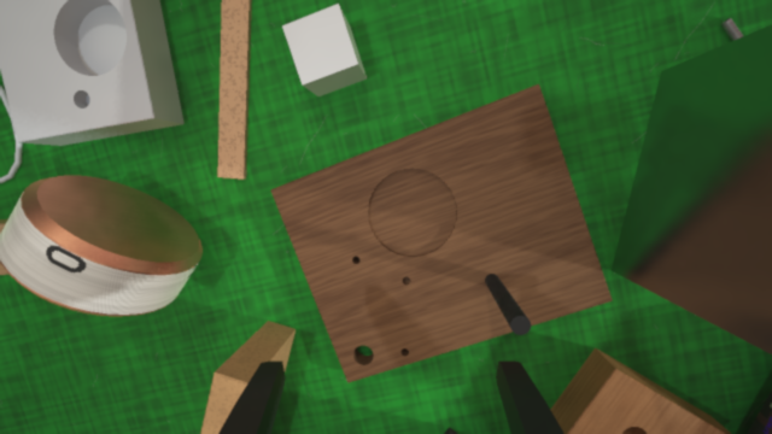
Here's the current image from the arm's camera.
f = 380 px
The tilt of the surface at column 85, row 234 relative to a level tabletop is 89°.
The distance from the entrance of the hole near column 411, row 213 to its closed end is 0.003 m.
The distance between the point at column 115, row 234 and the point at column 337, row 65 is 0.138 m.
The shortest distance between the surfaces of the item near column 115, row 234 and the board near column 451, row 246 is 0.050 m.
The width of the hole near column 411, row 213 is 0.052 m.
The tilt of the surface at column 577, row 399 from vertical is 0°.
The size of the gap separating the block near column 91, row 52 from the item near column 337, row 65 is 0.083 m.
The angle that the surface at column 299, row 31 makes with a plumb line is 90°.
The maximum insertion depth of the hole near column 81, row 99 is 0.008 m.
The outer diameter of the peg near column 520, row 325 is 0.008 m.
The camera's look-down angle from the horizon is 81°.
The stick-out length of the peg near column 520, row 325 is 0.066 m.
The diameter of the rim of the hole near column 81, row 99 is 0.010 m.
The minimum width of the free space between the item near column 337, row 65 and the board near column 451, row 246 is 0.041 m.
